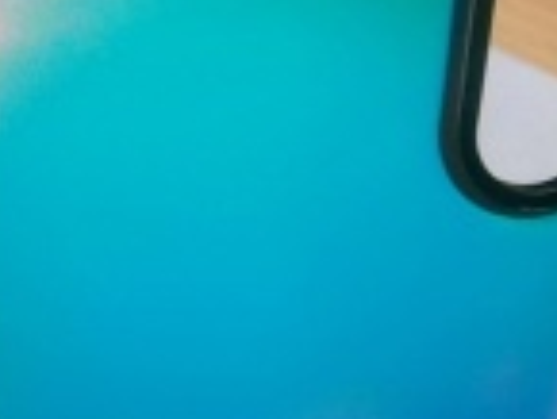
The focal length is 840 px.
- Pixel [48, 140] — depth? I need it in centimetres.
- 8.2 cm.
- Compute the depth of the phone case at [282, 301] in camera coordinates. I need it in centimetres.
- 8.9 cm.
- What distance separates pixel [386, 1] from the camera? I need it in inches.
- 3.2 in.
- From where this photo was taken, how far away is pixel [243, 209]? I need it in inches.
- 3.4 in.
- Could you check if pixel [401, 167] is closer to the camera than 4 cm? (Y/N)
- N.
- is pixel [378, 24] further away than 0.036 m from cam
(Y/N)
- Y.
